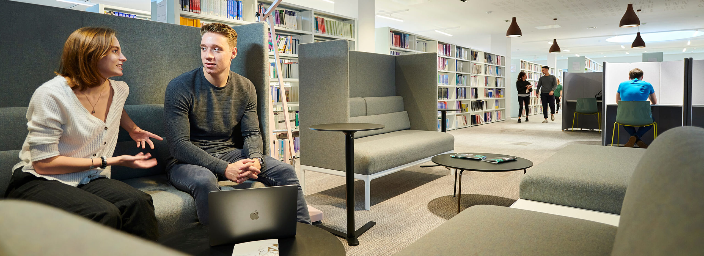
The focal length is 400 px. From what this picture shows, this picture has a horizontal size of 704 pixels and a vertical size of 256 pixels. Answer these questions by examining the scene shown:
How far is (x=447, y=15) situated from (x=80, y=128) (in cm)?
935

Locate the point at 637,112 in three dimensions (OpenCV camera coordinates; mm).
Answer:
(3867, -205, 5348)

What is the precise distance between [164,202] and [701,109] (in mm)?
6816

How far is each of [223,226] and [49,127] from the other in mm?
831

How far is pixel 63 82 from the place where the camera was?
5.13 ft

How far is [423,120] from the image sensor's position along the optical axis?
176 inches

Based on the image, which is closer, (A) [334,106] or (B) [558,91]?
(A) [334,106]

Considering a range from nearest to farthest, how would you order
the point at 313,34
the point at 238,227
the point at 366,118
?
the point at 238,227
the point at 366,118
the point at 313,34

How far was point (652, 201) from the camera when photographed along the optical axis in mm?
598

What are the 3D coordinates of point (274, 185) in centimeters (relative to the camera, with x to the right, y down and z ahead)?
(-41, 31, 209)

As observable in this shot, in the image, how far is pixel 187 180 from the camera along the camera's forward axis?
1849 mm

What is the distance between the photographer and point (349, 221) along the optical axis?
90.3 inches

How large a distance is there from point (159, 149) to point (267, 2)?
3.37m

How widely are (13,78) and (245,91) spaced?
1.04 metres

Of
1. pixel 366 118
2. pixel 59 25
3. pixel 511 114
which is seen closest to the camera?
pixel 59 25

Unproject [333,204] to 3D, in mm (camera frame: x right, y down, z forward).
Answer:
(-142, 591, 3066)

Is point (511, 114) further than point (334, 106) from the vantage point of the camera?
Yes

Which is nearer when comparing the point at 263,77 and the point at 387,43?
the point at 263,77

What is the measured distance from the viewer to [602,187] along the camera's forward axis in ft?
6.18

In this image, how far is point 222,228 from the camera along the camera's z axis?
3.96 feet

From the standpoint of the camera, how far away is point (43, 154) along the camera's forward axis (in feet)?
4.77

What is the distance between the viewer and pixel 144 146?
192cm

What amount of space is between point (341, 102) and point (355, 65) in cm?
111
